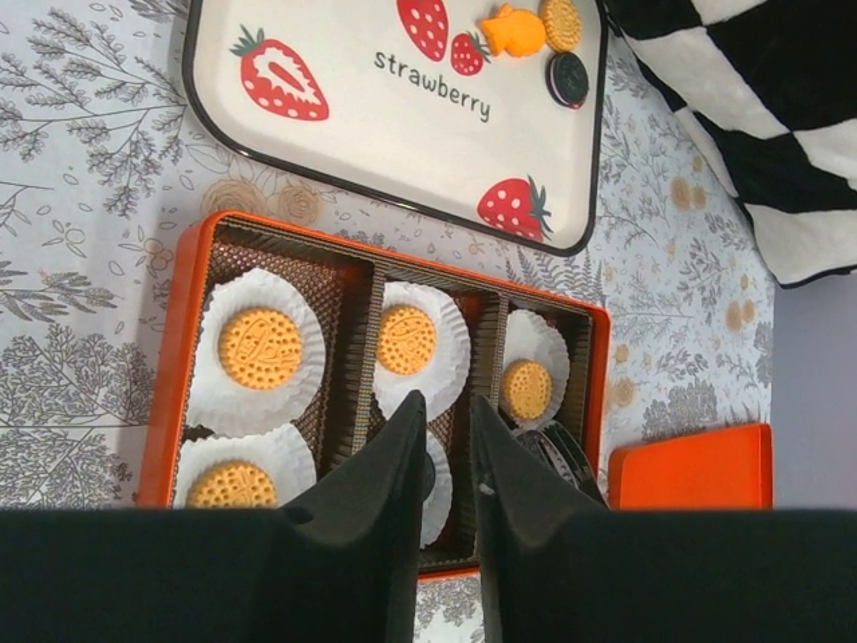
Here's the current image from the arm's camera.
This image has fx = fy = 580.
Is a finger opening of 2 cm too small for the orange-yellow cookie at x=260, y=340?
(1) No
(2) Yes
(2)
Camera stays still; the orange lid at x=709, y=469 moves. Right or left to be horizontally centred?
(1) right
(2) left
(2)
In image coordinates, is the orange lid at x=709, y=469 located right or left of the yellow cookie at x=406, y=340?
(1) right
(2) left
(1)
In the image, going from the orange lid at x=709, y=469 to the strawberry-print tray at x=354, y=93, is the direction up or down?
(1) down
(2) up
(2)
To get to the orange-yellow cookie at x=260, y=340 in this view, which way must the yellow cookie at x=406, y=340 slide, left or right?
(1) left
(2) right
(1)
On the screen, which way vertically is the orange lid at x=709, y=469 from the orange-yellow cookie at x=260, y=340? Up or down?
(1) up
(2) down
(2)
For a robot that picked up the orange lid at x=709, y=469, which way would it carry it to reach the strawberry-print tray at x=354, y=93, left or right in the frame?
(1) left
(2) right
(1)
If the robot picked up the orange lid at x=709, y=469 and carried it to the yellow cookie at x=406, y=340, would that object end up farther from the camera or closer to it than where it started?
(1) closer
(2) farther
(1)
